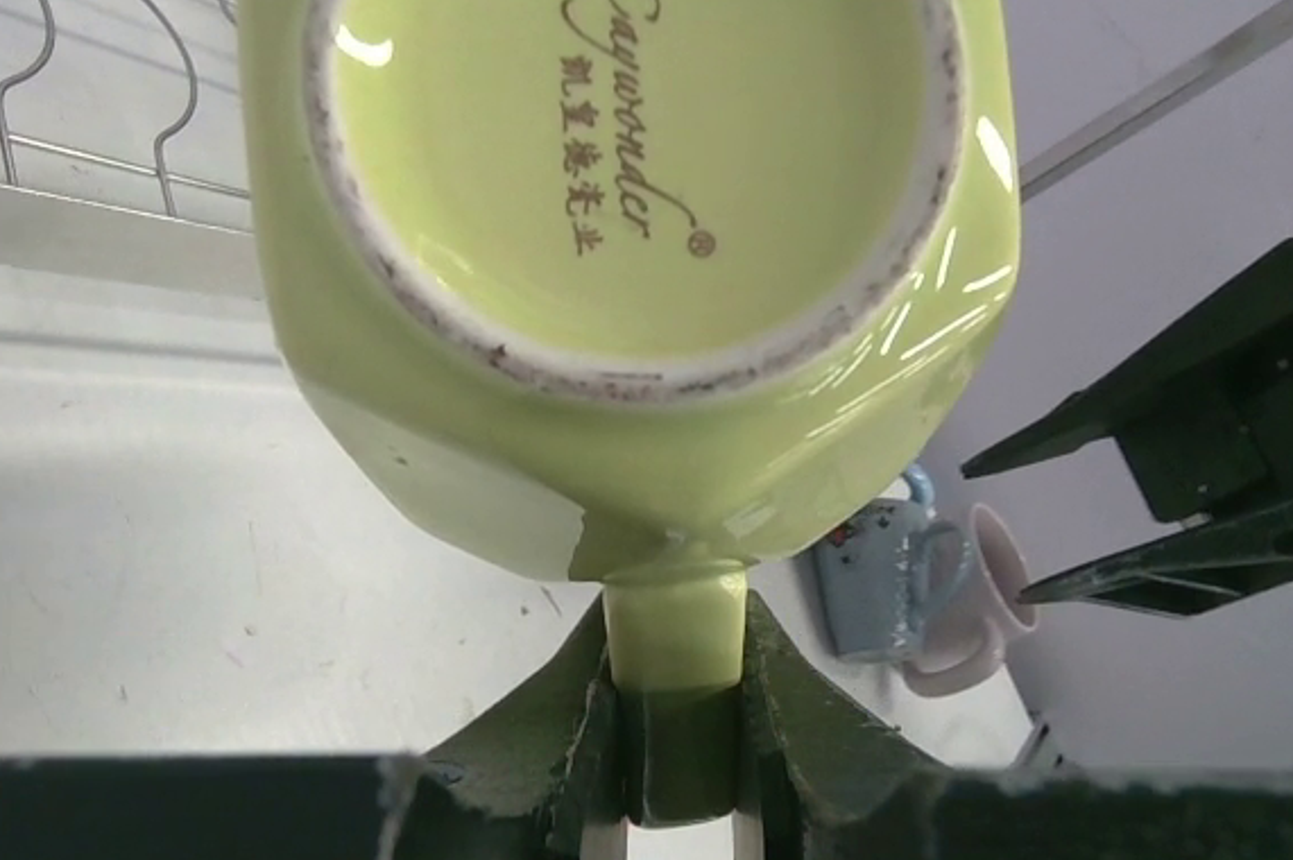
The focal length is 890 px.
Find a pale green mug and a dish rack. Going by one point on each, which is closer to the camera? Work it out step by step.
Pale green mug: pixel (637, 231), depth ≈ 8.8 cm
Dish rack: pixel (53, 14), depth ≈ 29.1 cm
Comparison: 8.8 < 29.1
Answer: pale green mug
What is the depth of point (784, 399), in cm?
8.9
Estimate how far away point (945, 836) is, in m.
0.039
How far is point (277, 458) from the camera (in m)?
0.293
